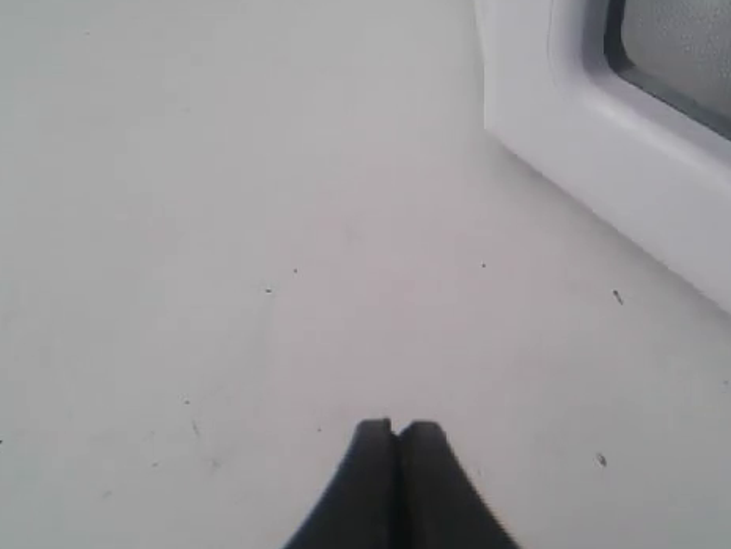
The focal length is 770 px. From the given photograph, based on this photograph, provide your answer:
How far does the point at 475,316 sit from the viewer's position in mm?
291

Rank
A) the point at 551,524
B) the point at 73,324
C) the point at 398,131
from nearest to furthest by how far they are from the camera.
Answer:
the point at 551,524, the point at 73,324, the point at 398,131

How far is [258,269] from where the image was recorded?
317mm

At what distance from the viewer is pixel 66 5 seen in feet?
1.597

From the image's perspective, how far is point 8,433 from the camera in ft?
0.871

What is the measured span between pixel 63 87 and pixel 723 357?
35.0 cm

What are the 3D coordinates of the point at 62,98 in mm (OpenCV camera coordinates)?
(-160, -93, 415)

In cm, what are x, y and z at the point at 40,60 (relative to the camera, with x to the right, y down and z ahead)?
(-18.2, -12.0, 44.3)

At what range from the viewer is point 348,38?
1.457 ft

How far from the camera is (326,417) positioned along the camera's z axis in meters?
0.262

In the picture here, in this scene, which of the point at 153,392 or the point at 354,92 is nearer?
the point at 153,392

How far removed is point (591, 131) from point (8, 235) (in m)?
0.246

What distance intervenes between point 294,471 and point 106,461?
0.203ft

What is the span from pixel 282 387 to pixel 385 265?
0.071 metres

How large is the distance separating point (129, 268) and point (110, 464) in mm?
95

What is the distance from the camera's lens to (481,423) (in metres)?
0.256

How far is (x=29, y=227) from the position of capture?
13.55 inches

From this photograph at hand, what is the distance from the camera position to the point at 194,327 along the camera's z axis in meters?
0.296

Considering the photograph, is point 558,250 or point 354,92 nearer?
point 558,250

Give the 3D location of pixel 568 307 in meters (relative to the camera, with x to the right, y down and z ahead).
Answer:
(0.077, 0.013, 0.291)

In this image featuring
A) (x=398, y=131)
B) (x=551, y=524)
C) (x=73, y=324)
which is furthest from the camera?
(x=398, y=131)

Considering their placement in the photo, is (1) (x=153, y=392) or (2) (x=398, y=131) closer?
(1) (x=153, y=392)

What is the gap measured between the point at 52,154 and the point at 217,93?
88mm
